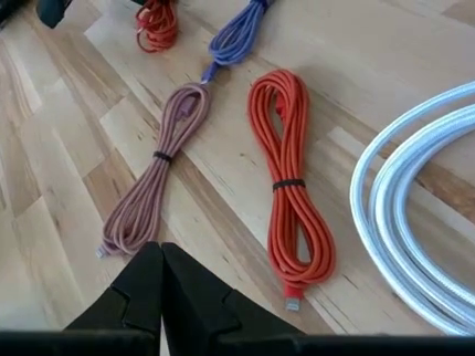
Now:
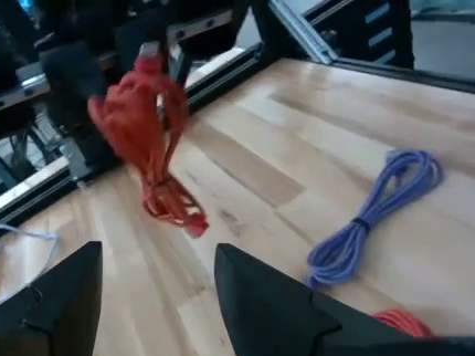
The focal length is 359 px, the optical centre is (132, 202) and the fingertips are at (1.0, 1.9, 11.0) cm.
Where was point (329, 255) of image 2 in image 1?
[228, 39]
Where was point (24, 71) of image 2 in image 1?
out of view
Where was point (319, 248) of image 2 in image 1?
[220, 33]
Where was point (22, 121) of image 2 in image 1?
out of view
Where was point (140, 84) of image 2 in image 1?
out of view
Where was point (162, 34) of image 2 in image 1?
out of view
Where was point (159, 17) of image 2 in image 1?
out of view
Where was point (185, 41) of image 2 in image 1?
out of view
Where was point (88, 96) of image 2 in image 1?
out of view
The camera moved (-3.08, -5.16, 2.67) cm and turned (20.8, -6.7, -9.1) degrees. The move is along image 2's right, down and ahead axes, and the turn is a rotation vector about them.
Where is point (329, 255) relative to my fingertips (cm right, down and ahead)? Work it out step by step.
In image 1: (228, 39)
Lens distortion: small
Corrected for the turn = (228, 39) rotated by (-20.8, 6.7, 9.1) degrees = (279, 195)
Disparity in y = 195 - 255 = -60 px
Pixels from centre = 195 - 202 = -7 px
Depth = (focal length × move down - pixels from centre × move ahead) / disparity = (359 × (-5.16) - (-7) × 2.67) / (-60) = (-1852.44 - (-18.69)) / (-60) = -1833.75 / (-60) = 30.6 cm
Right of the camera ≈ 17.0 cm
Down from the camera ≈ 4.6 cm
Offset = (right, down, depth) - fingertips = (17.0, 4.6, 30.6) - (1.0, 1.9, 11.0) = (16.0, 2.7, 19.6) cm
Between the fingers? no
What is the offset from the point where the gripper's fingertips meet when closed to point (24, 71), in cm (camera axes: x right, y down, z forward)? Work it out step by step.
In image 1: out of view, so can't triangulate
Estimated depth ≈ 22.0 cm
Right of the camera = (x - centre x) × depth / focal length = (24 - 132) × 22.0 / 359 = -6.6 cm
Down from the camera = (y - centre y) × depth / focal length = (71 - 202) × 22.0 / 359 = -8.0 cm
Offset = (right, down, depth) - fingertips = (-6.6, -8.0, 22.0) - (1.0, 1.9, 11.0) = (-7.6, -9.9, 11.0) cm
Between the fingers? no
